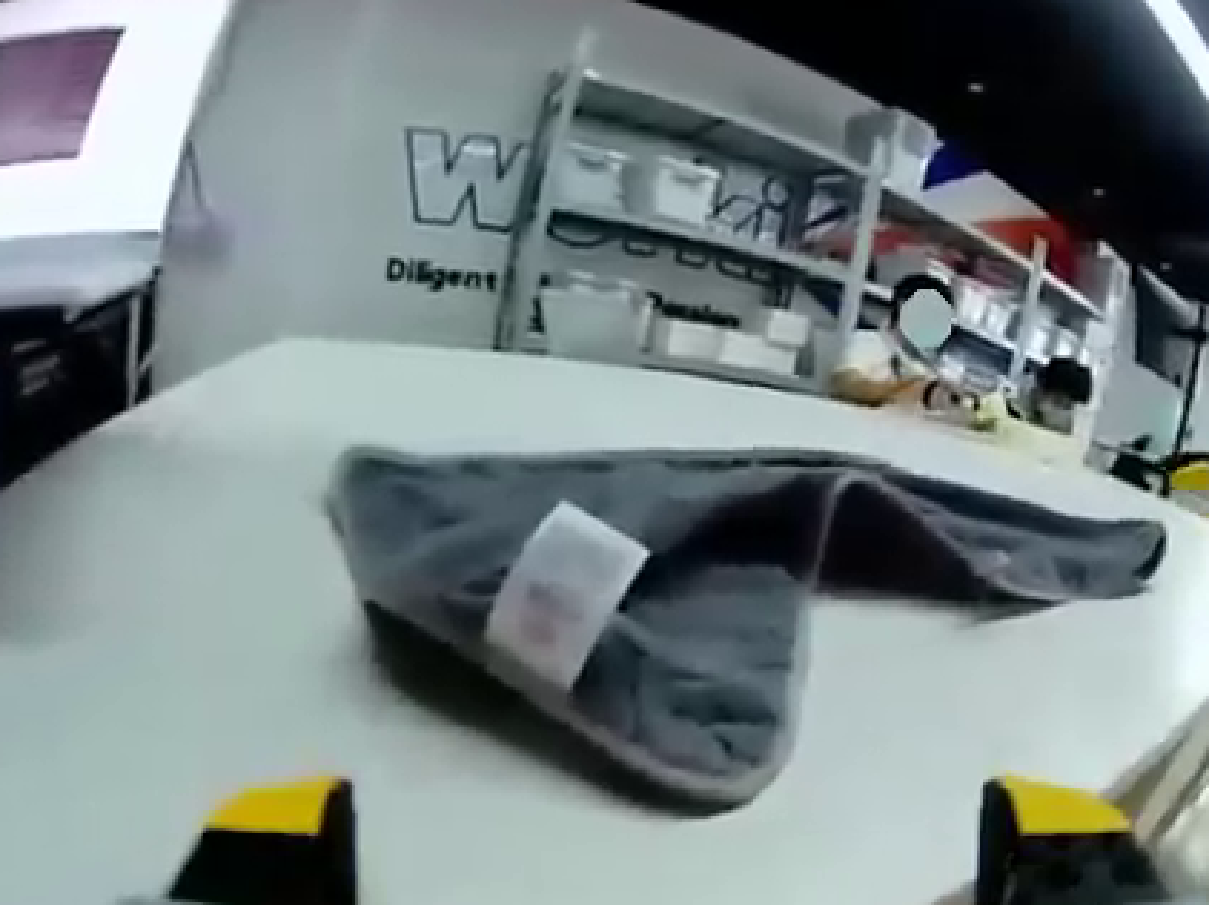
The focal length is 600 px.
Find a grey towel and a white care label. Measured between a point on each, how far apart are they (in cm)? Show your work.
Grey towel: at (686, 691), depth ≈ 17.8 cm
White care label: at (571, 577), depth ≈ 16.0 cm
Offset in the image plane ≈ 4.8 cm
Depth offset = 17.8 - 16.0 = 1.8 cm
Straight-line distance = √(offset in the image plane² + depth offset²) = √(4.8² + 1.8²) = 5.1 cm
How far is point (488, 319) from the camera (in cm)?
261.0
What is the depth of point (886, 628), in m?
0.30
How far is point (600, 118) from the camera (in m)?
2.41
